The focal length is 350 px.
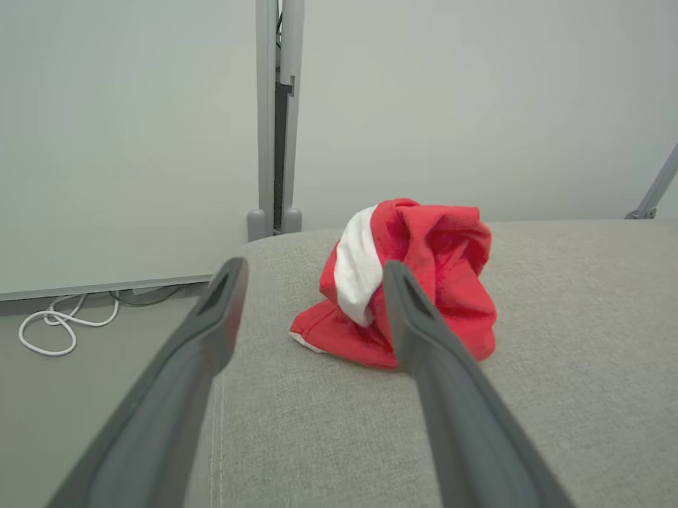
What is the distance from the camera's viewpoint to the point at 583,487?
0.675 ft

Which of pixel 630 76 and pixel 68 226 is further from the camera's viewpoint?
pixel 630 76

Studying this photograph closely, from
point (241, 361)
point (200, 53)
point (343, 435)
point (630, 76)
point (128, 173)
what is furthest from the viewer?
point (630, 76)

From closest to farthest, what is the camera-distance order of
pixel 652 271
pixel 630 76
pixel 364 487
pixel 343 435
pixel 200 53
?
pixel 364 487, pixel 343 435, pixel 652 271, pixel 200 53, pixel 630 76

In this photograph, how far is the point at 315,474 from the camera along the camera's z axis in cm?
20.5

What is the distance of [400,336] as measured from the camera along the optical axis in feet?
0.281

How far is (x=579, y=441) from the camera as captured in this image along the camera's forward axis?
9.01 inches

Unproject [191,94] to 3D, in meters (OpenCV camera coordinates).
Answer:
(-0.246, -0.267, 0.558)

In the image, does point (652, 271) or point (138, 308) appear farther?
point (138, 308)

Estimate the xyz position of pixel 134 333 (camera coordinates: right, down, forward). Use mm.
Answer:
(-438, 170, 711)

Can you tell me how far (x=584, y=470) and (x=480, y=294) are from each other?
0.403ft

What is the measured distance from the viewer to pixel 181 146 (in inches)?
23.61

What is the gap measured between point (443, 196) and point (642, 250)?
0.407 meters

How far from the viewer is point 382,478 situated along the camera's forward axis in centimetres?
20.3

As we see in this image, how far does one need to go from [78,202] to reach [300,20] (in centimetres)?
50.5

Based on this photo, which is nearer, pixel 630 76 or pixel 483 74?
pixel 483 74

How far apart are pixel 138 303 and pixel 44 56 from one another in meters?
0.514

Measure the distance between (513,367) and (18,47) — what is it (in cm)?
73.5

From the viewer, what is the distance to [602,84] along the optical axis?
2.485 feet

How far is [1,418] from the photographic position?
1.719 ft

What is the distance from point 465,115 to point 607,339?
542 millimetres

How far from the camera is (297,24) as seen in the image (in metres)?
0.542

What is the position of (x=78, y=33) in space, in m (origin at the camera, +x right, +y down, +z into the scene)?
(-0.381, -0.324, 0.465)
